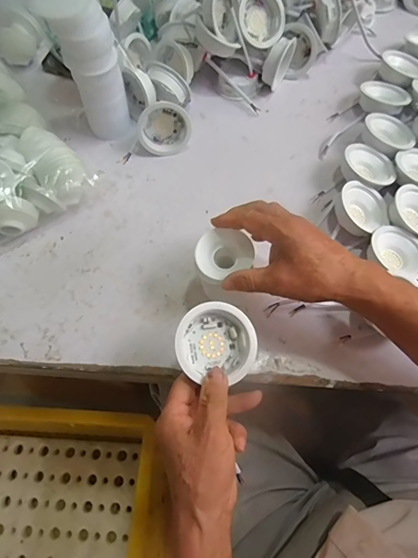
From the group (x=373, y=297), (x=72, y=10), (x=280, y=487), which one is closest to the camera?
(x=373, y=297)

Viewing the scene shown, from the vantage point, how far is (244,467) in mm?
476

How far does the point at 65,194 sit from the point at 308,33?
429 mm

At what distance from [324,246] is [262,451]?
309 millimetres

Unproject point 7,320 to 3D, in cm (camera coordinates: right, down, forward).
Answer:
(-23.3, 4.8, 44.4)

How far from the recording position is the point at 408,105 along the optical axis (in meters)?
0.548

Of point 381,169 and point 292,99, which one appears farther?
point 292,99

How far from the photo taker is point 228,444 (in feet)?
0.964

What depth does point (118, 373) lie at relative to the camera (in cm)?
42.3

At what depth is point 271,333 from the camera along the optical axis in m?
0.432

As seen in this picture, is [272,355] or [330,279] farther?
[272,355]

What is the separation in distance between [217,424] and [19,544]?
986 mm

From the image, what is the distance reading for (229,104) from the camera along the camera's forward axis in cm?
58.0

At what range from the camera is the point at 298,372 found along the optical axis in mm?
414

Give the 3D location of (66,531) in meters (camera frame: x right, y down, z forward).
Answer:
(-0.359, 0.635, 0.968)

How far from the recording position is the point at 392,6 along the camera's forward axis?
679 mm

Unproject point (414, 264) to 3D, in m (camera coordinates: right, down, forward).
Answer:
(0.234, -0.017, 0.438)

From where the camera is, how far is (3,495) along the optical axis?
3.289 ft

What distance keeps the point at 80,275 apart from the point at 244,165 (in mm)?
267

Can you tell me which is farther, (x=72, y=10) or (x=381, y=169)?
(x=381, y=169)

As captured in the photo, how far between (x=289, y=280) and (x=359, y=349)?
0.491 ft

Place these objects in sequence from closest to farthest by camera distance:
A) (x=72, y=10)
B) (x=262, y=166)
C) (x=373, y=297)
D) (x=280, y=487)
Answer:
(x=373, y=297), (x=72, y=10), (x=280, y=487), (x=262, y=166)

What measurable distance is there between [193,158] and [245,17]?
205 millimetres
